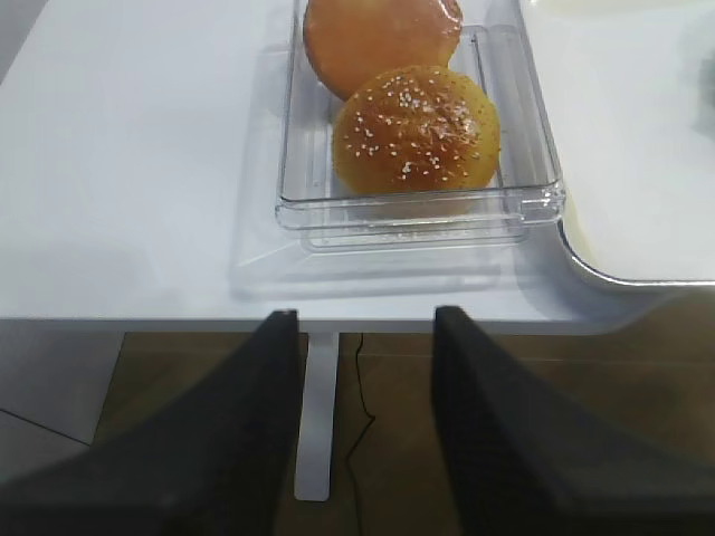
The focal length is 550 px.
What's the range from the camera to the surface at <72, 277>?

31.3 centimeters

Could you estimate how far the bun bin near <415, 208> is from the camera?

25.7 centimeters

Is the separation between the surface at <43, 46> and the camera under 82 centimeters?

yes

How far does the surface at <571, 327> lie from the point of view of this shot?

27.4 centimeters

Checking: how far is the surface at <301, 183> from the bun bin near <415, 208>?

9.8 centimeters

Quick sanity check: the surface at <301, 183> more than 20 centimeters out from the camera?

yes

